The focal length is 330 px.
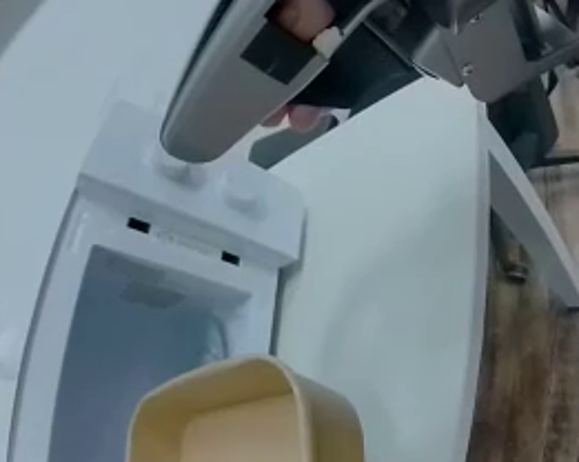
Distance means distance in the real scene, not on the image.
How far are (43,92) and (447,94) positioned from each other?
0.740 metres

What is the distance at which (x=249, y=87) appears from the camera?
115 millimetres

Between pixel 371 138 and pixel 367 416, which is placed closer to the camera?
pixel 367 416

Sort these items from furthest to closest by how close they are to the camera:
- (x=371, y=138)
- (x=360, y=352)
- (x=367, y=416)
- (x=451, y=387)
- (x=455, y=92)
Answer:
(x=371, y=138) > (x=455, y=92) > (x=360, y=352) > (x=367, y=416) > (x=451, y=387)

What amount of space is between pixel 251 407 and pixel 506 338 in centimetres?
90.2

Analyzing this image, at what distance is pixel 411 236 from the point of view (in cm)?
28.6

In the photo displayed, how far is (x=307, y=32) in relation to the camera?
0.102 metres

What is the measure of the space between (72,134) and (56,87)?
0.116 meters

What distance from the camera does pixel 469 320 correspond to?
210 mm

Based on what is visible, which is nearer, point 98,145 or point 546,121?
point 98,145

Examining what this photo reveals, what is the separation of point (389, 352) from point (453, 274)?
82 mm

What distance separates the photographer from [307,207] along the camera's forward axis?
43.8 centimetres

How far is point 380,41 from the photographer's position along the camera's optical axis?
151mm

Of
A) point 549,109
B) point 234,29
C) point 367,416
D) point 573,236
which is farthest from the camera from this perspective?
point 573,236

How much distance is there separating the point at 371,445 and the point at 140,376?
0.405 metres

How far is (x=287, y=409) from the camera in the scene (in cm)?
14.2

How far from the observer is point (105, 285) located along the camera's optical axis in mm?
397

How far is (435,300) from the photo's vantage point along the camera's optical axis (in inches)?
9.42

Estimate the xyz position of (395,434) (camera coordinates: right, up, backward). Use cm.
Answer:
(8.2, -15.2, -21.5)

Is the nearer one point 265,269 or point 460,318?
point 460,318

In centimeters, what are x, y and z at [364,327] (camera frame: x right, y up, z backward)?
(6.8, -8.5, -28.7)

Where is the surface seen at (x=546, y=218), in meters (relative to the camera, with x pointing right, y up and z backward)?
(0.417, 0.040, -0.472)

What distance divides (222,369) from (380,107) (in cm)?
36.4
